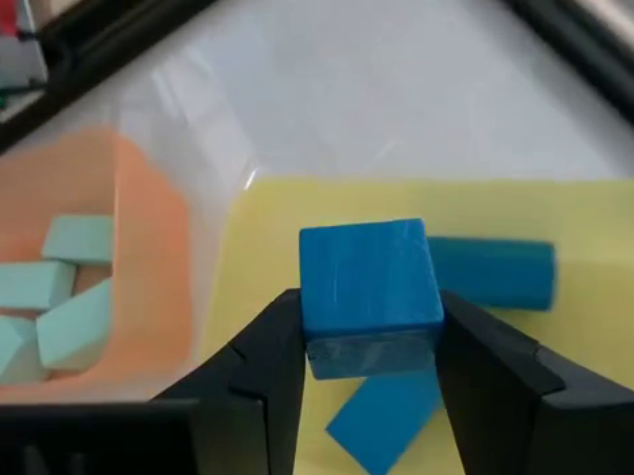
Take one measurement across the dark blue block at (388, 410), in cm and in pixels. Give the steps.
Physical size ≈ 3.0 cm
Endpoints: (360, 387), (416, 433)
Size in pixels = √((416 − 360)² + (433 − 387)²) = 72 px
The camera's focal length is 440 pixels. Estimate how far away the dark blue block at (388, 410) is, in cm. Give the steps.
Depth = focal length × physical size ÷ size in pixels = 440 × 3.0 ÷ 72 = 18.3 cm
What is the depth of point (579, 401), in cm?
5.8
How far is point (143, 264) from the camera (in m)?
0.221
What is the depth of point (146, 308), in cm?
21.3
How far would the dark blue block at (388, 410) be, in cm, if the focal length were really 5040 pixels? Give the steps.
Depth = focal length × physical size ÷ size in pixels = 5040 × 3.0 ÷ 72 = 210.0 cm
